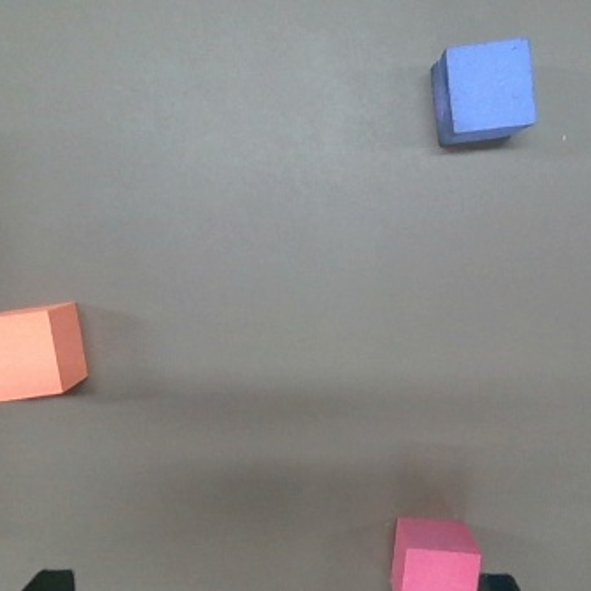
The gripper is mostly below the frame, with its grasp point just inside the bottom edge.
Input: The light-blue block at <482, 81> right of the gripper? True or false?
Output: True.
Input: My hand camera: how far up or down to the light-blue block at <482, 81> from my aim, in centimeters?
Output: Up: 20.7 centimetres.
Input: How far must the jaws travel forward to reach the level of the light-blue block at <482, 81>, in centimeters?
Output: Approx. 32.6 centimetres.
